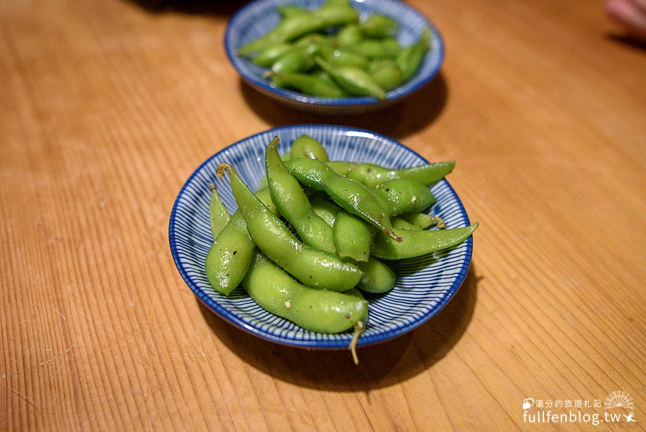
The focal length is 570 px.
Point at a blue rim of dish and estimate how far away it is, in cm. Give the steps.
Position in the image: (318, 344)
Opposite edges: (168, 240), (466, 274)
Size in pixels = √((466 − 168)² + (274 − 240)²) = 300 px
True size ≈ 10.4 cm
Depth = focal length × true size ÷ size in pixels = 570 × 10.4 ÷ 300 = 19.8 cm
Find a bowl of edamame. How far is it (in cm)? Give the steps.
Position in the image: (272, 282)
Opposite edges: (171, 223), (471, 254)
Size in pixels = √((471 − 171)² + (254 − 223)²) = 302 px
True size ≈ 11.8 cm
Depth = focal length × true size ÷ size in pixels = 570 × 11.8 ÷ 302 = 22.3 cm
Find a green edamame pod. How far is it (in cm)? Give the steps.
Position in the image: (287, 243)
Opposite edges: (218, 174), (347, 290)
Size in pixels = √((347 − 218)² + (290 − 174)²) = 173 px
True size ≈ 6.5 cm
Depth = focal length × true size ÷ size in pixels = 570 × 6.5 ÷ 173 = 21.4 cm
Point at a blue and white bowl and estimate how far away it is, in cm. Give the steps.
Position in the image: (383, 308)
Opposite edges: (174, 210), (466, 272)
Size in pixels = √((466 − 174)² + (272 − 210)²) = 299 px
True size ≈ 12.0 cm
Depth = focal length × true size ÷ size in pixels = 570 × 12.0 ÷ 299 = 22.9 cm
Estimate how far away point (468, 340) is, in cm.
23.3
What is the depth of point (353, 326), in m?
0.20
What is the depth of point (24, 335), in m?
0.22
